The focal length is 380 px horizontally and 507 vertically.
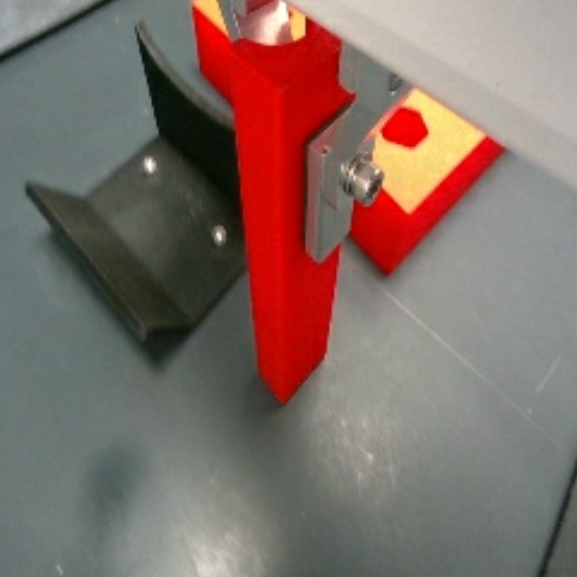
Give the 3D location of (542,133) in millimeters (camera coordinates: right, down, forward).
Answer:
(40, -18, 59)

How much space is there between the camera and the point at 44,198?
0.231m

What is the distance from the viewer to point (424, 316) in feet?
0.817

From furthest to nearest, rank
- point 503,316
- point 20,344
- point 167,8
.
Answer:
1. point 167,8
2. point 503,316
3. point 20,344

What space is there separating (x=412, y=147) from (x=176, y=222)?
16.4 centimetres

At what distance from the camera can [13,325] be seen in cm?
23.3

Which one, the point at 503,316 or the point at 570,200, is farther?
the point at 570,200

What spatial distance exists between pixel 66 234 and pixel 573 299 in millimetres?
333

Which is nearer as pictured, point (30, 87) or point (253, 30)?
point (253, 30)

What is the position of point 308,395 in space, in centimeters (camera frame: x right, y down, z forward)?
(1.2, 4.8, 22.3)

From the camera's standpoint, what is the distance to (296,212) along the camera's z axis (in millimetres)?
145

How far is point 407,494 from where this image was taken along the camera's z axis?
20.2 centimetres

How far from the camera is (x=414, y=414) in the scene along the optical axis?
221mm

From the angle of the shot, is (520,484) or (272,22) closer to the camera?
(272,22)

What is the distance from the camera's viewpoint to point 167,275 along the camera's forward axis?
0.804ft

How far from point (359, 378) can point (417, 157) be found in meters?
0.111

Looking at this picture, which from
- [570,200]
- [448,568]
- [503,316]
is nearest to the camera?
[448,568]

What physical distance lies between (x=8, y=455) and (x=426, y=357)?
24.5 centimetres

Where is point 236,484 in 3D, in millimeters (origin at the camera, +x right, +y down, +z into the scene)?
(-28, 79, 201)

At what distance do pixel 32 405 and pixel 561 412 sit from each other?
0.312 meters

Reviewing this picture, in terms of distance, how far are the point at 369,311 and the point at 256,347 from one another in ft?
0.258

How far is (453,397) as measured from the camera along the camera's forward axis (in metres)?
0.226

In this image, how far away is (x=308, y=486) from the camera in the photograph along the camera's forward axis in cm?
20.2
